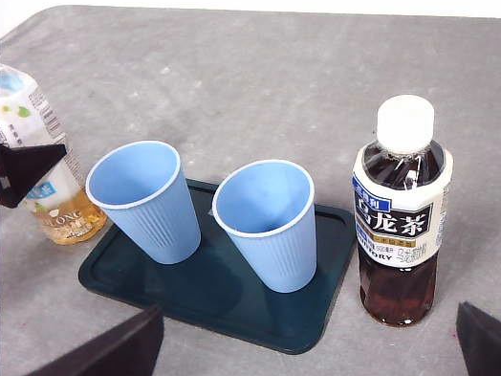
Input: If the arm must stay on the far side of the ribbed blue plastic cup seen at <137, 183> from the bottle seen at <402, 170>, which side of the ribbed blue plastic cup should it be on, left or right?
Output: left
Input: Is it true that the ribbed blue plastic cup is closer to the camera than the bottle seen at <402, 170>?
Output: no
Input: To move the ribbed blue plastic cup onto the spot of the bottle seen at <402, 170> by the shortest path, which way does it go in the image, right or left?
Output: right
